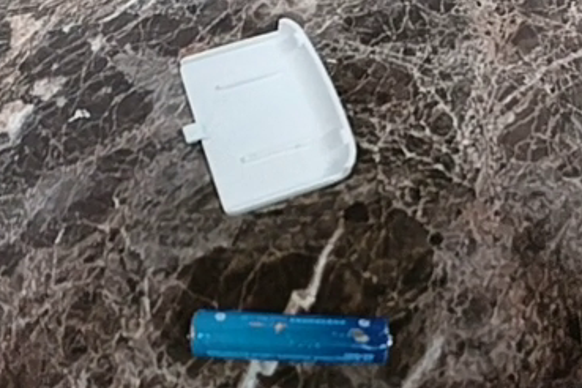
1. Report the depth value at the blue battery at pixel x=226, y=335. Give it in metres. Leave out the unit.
0.112
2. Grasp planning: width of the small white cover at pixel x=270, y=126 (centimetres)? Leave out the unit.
3.6
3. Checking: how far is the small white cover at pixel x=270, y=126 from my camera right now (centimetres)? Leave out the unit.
13.7
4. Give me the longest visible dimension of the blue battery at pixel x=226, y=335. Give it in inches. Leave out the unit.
1.7
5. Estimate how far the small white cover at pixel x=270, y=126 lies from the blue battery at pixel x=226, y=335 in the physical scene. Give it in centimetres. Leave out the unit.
5.5
